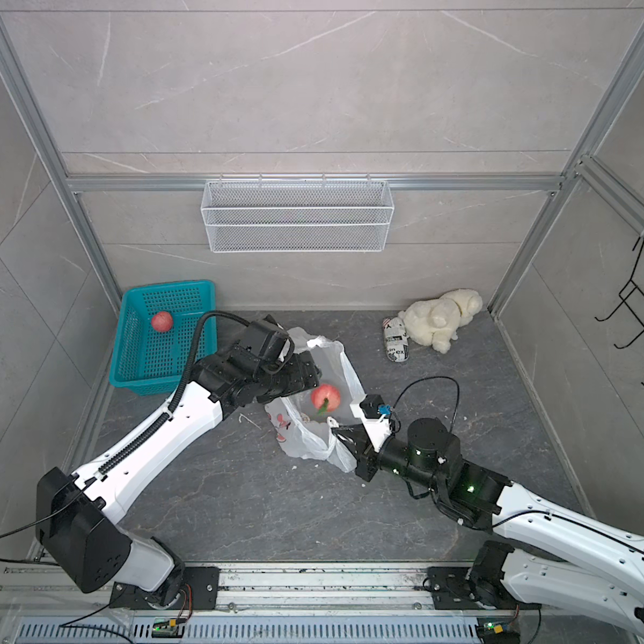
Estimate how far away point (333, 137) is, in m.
0.87
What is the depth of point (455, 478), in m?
0.58
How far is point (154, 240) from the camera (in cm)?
106.8
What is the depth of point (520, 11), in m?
0.70
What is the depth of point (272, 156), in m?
0.91
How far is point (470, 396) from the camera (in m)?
1.03
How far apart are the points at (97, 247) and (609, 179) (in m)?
1.22
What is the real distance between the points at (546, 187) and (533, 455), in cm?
64.4
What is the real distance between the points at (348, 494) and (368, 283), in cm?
62.6
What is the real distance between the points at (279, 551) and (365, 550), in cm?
17.7
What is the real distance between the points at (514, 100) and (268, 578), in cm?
110.6
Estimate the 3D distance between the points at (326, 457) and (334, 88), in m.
0.74
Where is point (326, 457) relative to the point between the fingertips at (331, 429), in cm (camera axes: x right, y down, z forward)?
-0.8, 5.6, 1.1
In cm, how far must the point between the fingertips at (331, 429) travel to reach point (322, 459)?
6.5
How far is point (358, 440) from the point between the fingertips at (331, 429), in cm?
7.8
